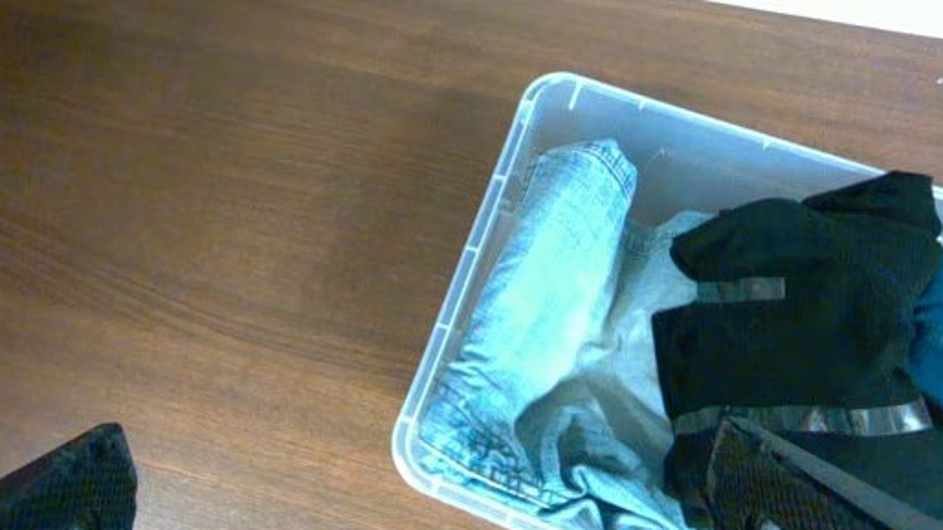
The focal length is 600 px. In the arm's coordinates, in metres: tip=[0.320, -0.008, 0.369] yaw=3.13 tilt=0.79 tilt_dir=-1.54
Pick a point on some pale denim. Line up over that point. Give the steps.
Pale denim: at (545, 424)
Going straight down, the gripper lands at: (443, 450)
Error right in the image ≈ 0.062 m
Error up in the image ≈ 0.016 m
Image right, in the arm's axes = (cos(yaw), sin(yaw)) = (cos(3.13), sin(3.13)) = (-1.000, 0.012)
Image up, in the arm's axes = (-sin(yaw), cos(yaw)) = (-0.012, -1.000)
Move = error right × image right + error up × image up = 0.062 × (-1.000, 0.012) + 0.016 × (-0.012, -1.000) = (-0.062, -0.015) m
Goal = tip + move = (0.320, -0.008) + (-0.062, -0.015) = (0.258, -0.023) m
Distance to move = √((-0.062)² + (-0.015)²) = 0.064 m
Lined up to begin with (within 0.02 m)? 0.064 ≥ 0.02, so no
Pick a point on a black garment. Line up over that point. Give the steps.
Black garment: at (806, 349)
Going straight down, the gripper lands at: (443, 450)
Error right in the image ≈ 0.190 m
Error up in the image ≈ 0.052 m
Image right, in the arm's axes = (cos(yaw), sin(yaw)) = (cos(3.13), sin(3.13)) = (-1.000, 0.012)
Image up, in the arm's axes = (-sin(yaw), cos(yaw)) = (-0.012, -1.000)
Move = error right × image right + error up × image up = 0.190 × (-1.000, 0.012) + 0.052 × (-0.012, -1.000) = (-0.191, -0.050) m
Goal = tip + move = (0.320, -0.008) + (-0.191, -0.050) = (0.129, -0.058) m
Distance to move = √((-0.191)² + (-0.050)²) = 0.197 m
Lined up to begin with (within 0.02 m)? 0.197 ≥ 0.02, so no
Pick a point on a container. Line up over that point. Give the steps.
Container: at (712, 165)
Going straight down, the gripper lands at: (443, 450)
Error right in the image ≈ 0.184 m
Error up in the image ≈ 0.187 m
Image right, in the arm's axes = (cos(yaw), sin(yaw)) = (cos(3.13), sin(3.13)) = (-1.000, 0.012)
Image up, in the arm's axes = (-sin(yaw), cos(yaw)) = (-0.012, -1.000)
Move = error right × image right + error up × image up = 0.184 × (-1.000, 0.012) + 0.187 × (-0.012, -1.000) = (-0.186, -0.185) m
Goal = tip + move = (0.320, -0.008) + (-0.186, -0.185) = (0.134, -0.193) m
Distance to move = √((-0.186)² + (-0.185)²) = 0.262 m
Lined up to begin with (within 0.02 m)? 0.262 ≥ 0.02, so no
